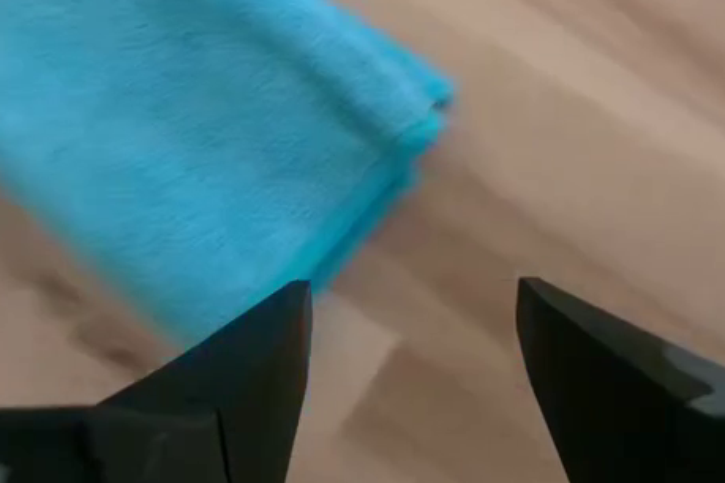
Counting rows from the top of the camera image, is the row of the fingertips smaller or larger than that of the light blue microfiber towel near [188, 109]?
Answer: larger
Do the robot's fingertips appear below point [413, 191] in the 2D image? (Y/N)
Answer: Y
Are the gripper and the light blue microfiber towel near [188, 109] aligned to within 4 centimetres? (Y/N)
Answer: N
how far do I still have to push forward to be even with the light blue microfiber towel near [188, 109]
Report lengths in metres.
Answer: roughly 0.058 metres
